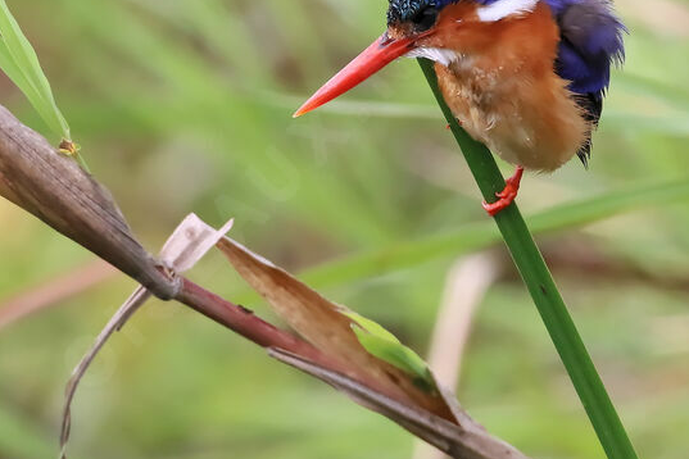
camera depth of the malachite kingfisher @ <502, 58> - 17.5in
